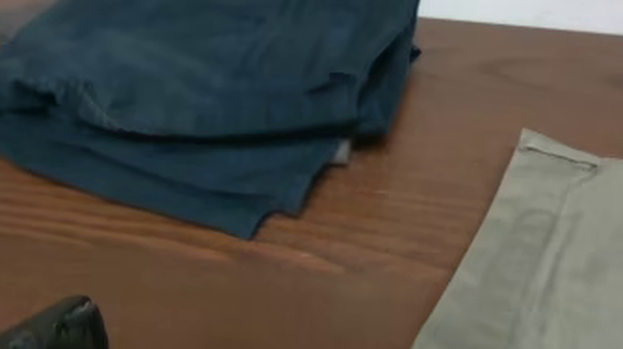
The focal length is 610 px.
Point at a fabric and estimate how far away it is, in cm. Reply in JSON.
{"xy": [179, 91], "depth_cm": 38.4}
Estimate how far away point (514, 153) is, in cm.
42.5
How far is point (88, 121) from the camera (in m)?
0.363
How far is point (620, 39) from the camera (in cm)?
60.0
